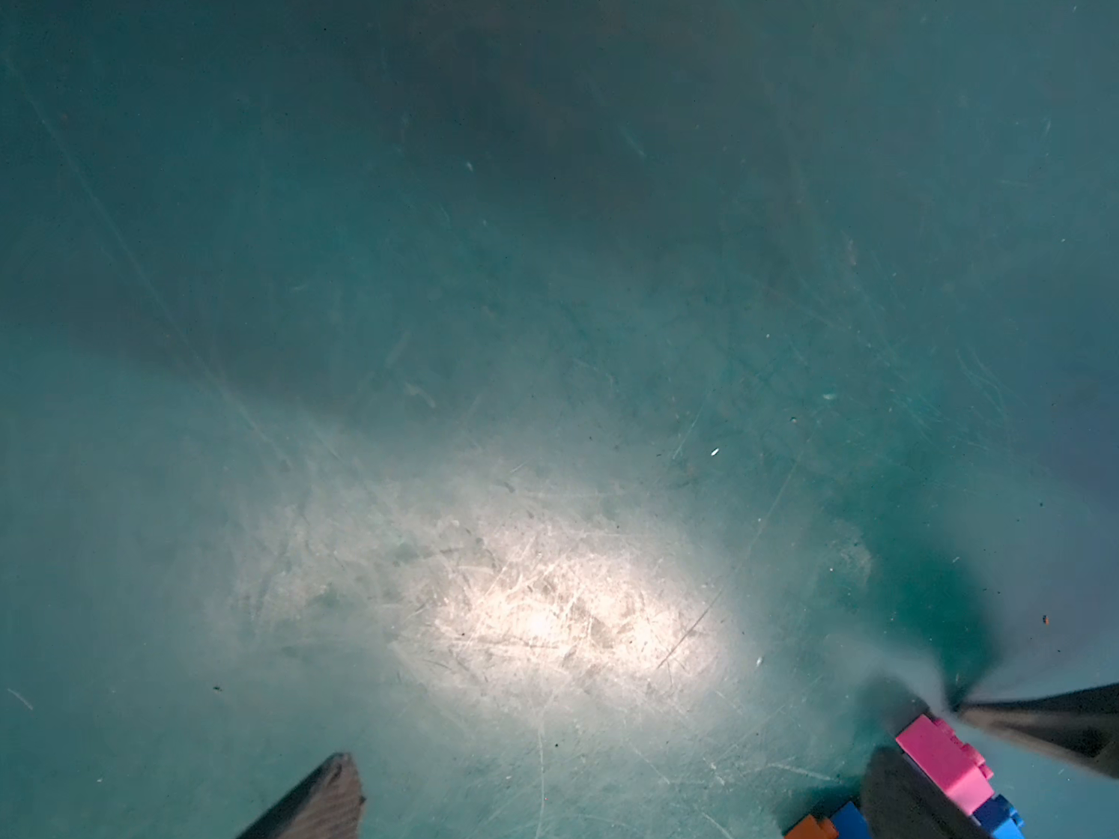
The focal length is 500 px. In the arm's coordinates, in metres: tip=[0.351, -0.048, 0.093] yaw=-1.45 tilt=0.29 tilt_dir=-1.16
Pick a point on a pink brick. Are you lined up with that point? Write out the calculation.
Pink brick: pixel (947, 759)
Spot straight below the gripper: (545, 530)
Gap right in the picture: about 0.186 m
Gap up in the picture: about -0.136 m
Picture right, in the arm's axes = (cos(yaw), sin(yaw)) = (cos(-1.45), sin(-1.45)) = (0.121, -0.993)
Picture up, in the arm's axes = (-sin(yaw), cos(yaw)) = (0.993, 0.121)
Move = gap right * picture right + gap up * picture up = 0.186 * (0.121, -0.993) + (-0.136) * (0.993, 0.121) = (-0.113, -0.201) m
Target = tip + move = (0.351, -0.048) + (-0.113, -0.201) = (0.238, -0.249) m
Length of the move = sqrt((-0.113)^2 + (-0.201)^2) = 0.231 m
Lined up (within 0.02 m)? 0.231 >= 0.02, so no
